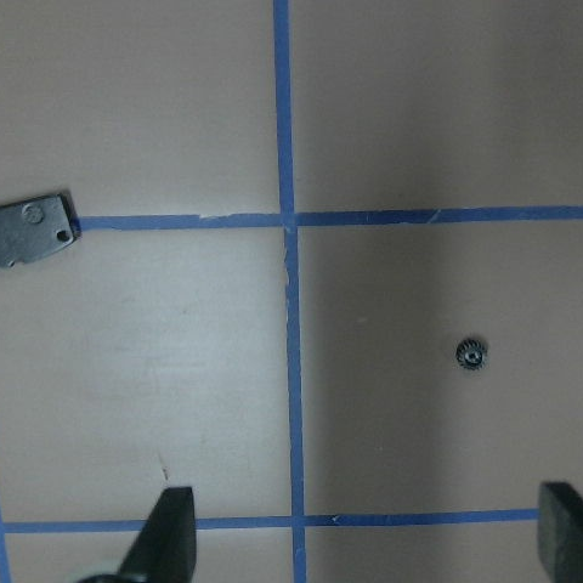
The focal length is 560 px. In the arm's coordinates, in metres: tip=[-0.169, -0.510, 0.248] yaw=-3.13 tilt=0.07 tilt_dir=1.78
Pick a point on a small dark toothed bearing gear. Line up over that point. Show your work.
Small dark toothed bearing gear: at (470, 351)
Going straight down, the gripper lands at: (333, 306)
Error right in the image ≈ 0.101 m
Error up in the image ≈ -0.035 m
Image right, in the arm's axes = (cos(yaw), sin(yaw)) = (cos(-3.13), sin(-3.13)) = (-1.000, -0.012)
Image up, in the arm's axes = (-sin(yaw), cos(yaw)) = (0.012, -1.000)
Move = error right * image right + error up * image up = 0.101 * (-1.000, -0.012) + (-0.035) * (0.012, -1.000) = (-0.101, 0.034) m
New position = tip + move = (-0.169, -0.510) + (-0.101, 0.034) = (-0.270, -0.476) m
Distance to move = sqrt((-0.101)^2 + 0.034^2) = 0.107 m
Lined up to begin with (within 0.02 m)? 0.107 >= 0.02, so no
